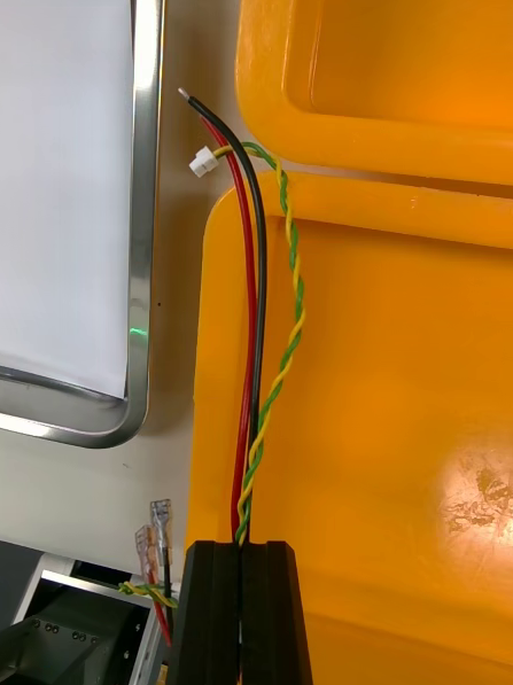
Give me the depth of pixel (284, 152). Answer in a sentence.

The camera sees pixel (284, 152) at a depth of 14 cm.

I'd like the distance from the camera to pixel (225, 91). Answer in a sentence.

Seen from the camera, pixel (225, 91) lies at a depth of 20 cm.

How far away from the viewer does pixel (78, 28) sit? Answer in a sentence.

The distance from the camera to pixel (78, 28) comes out to 20 cm.

